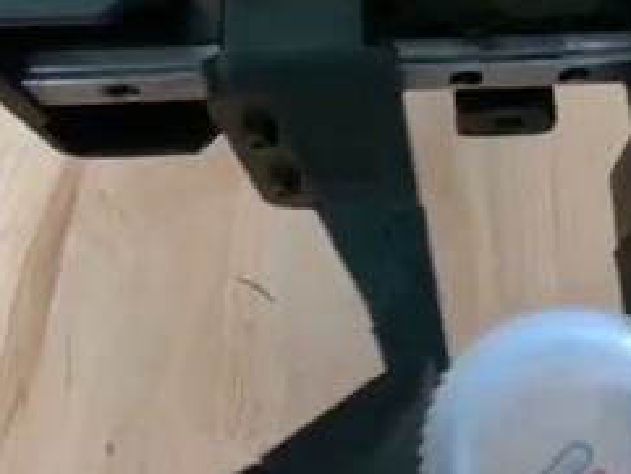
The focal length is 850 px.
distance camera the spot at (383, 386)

Roughly 9.5cm

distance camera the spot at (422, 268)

Roughly 13.0cm

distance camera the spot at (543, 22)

Roughly 13.8cm

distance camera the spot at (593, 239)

Roughly 23.7cm

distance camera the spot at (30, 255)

Roughly 26.1cm

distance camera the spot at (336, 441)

Roughly 8.0cm

